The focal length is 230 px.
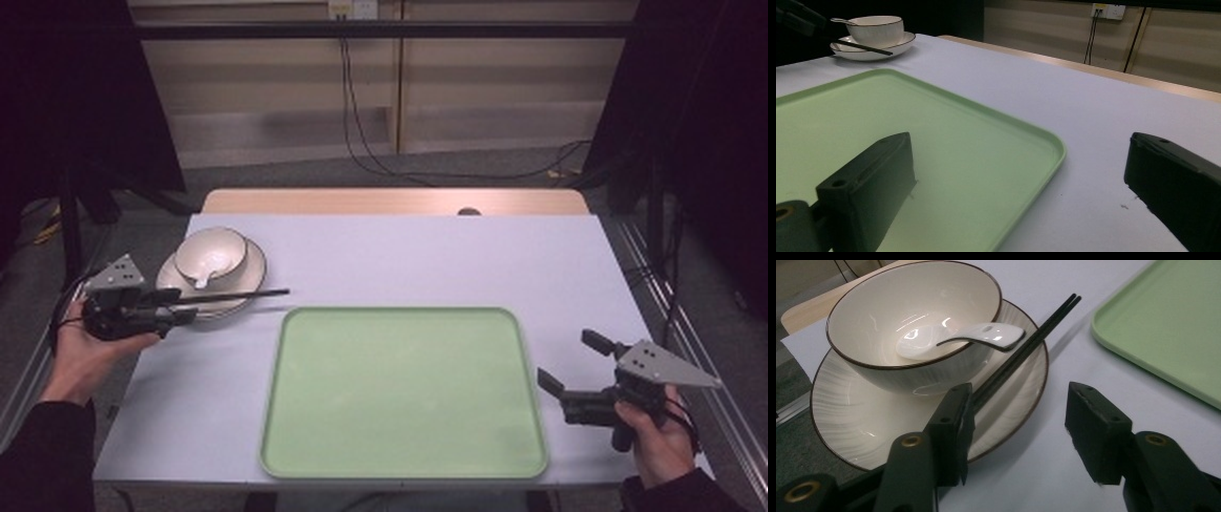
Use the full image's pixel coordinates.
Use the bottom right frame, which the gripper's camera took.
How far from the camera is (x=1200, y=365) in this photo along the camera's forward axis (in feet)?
0.652

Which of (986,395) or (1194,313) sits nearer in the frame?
(986,395)

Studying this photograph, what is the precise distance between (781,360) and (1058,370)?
1523 millimetres

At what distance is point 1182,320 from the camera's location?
0.231 m

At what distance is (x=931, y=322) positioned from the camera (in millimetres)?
196

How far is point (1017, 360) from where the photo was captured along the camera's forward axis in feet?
0.555

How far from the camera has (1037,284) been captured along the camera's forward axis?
0.280 m

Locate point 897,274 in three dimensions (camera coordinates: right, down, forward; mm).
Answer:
(-81, -90, 181)

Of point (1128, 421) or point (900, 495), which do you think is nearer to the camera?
point (900, 495)

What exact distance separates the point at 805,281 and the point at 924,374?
1361 mm

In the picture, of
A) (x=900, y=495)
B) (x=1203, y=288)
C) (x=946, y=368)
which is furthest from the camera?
(x=1203, y=288)

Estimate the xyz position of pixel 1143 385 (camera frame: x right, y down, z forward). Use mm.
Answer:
(123, -1, 194)

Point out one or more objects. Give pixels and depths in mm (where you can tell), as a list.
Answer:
- plate (844, 416): 174 mm
- still-ungripped chopsticks (1023, 349)

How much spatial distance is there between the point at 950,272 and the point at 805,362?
18.1cm

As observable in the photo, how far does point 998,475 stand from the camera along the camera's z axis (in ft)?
0.516

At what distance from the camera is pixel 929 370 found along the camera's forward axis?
0.415 ft

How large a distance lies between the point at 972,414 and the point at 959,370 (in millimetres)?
52

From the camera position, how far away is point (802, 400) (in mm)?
1066
